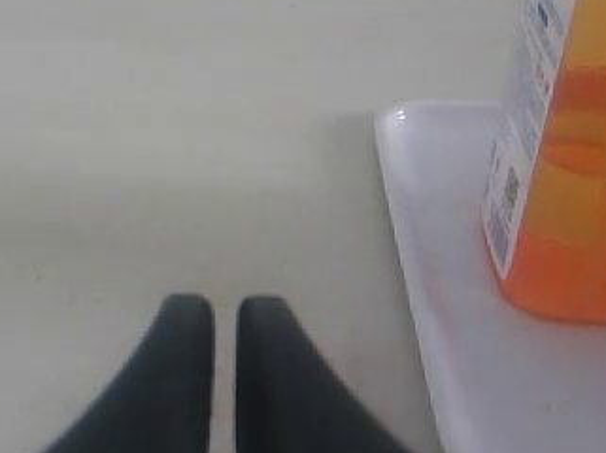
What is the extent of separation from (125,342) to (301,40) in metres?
0.276

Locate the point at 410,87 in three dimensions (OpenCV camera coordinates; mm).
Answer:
(63, -81, 542)

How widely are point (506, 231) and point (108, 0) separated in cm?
34.0

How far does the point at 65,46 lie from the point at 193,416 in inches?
20.14

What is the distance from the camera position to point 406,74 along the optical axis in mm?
554

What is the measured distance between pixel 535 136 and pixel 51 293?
20.7cm

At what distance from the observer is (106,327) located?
37.7 cm

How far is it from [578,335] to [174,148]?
215mm

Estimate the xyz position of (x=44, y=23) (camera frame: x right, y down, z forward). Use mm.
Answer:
(-167, -131, 582)

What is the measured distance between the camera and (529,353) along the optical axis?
15.11 inches

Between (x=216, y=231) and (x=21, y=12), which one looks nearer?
(x=216, y=231)

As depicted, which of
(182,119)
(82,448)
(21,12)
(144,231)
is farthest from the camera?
(21,12)

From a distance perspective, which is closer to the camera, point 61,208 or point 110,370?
point 110,370

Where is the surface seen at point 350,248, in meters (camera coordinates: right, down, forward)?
(0.021, 0.010, 0.425)

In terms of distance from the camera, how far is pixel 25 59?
1.783 ft

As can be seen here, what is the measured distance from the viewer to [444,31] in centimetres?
60.3

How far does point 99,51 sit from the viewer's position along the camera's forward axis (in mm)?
557

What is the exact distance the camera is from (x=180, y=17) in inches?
23.59

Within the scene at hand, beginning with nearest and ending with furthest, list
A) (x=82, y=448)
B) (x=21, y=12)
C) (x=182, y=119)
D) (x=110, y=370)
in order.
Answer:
(x=82, y=448)
(x=110, y=370)
(x=182, y=119)
(x=21, y=12)

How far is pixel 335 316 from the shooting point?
15.40 inches

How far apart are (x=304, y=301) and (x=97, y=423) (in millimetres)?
316

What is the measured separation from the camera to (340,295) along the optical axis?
0.400m

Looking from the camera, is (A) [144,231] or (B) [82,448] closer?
(B) [82,448]
